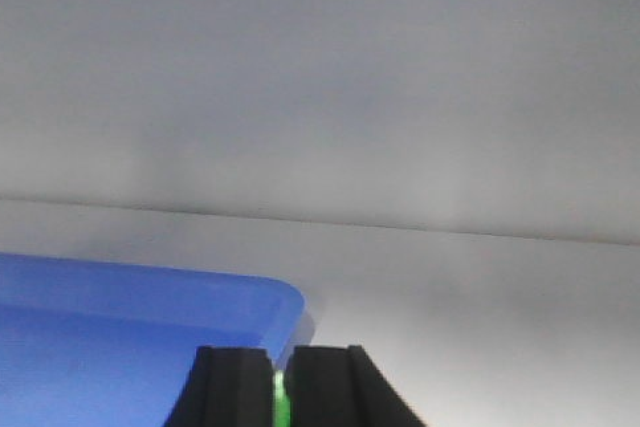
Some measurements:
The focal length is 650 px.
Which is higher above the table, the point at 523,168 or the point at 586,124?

point at 586,124

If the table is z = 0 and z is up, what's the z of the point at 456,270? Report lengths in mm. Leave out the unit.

0

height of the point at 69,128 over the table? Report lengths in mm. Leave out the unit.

77

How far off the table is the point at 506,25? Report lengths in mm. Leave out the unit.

169

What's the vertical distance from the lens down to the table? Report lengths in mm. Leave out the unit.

227

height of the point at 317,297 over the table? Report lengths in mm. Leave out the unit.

0

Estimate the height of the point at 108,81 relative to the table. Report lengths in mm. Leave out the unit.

123

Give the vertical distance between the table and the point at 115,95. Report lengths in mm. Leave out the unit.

111

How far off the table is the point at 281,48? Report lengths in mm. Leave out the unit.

154

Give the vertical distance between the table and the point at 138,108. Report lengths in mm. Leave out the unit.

99

